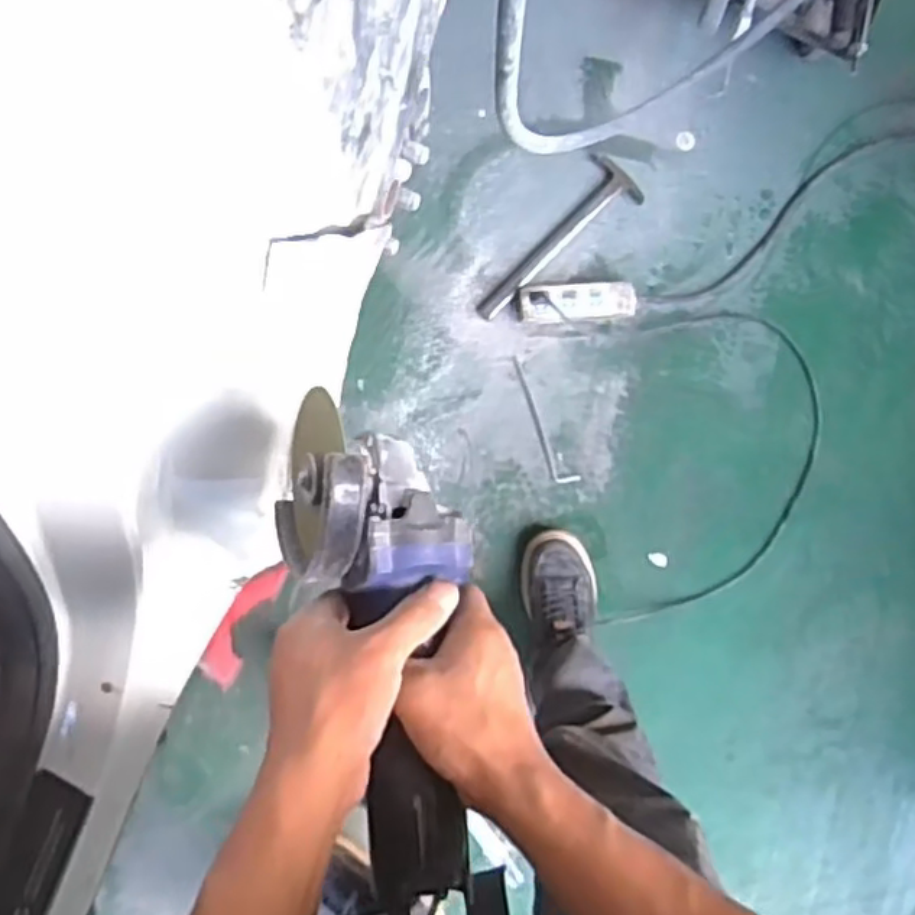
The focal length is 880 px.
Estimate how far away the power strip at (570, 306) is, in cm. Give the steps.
Edges: (516, 306), (638, 301)
Actual span ~ 18.6 cm
Span in the image = sqrt((638 - 516)**2 + (306 - 301)**2) = 122 px
Distance from the camera = focal length * actual span / span in the image = 880 * 18.6 / 122 = 134.2 cm
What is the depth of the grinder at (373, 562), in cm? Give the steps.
Edges: (315, 387), (460, 888)
Actual span ~ 29.9 cm
Span in the image = sqrt((460 - 315)**2 + (888 - 387)**2) = 522 px
Distance from the camera = focal length * actual span / span in the image = 880 * 29.9 / 522 = 50.4 cm
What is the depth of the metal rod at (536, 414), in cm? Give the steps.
Edges: (510, 358), (574, 485)
Actual span ~ 21.6 cm
Span in the image = sqrt((574 - 510)**2 + (485 - 358)**2) = 142 px
Distance from the camera = focal length * actual span / span in the image = 880 * 21.6 / 142 = 133.9 cm
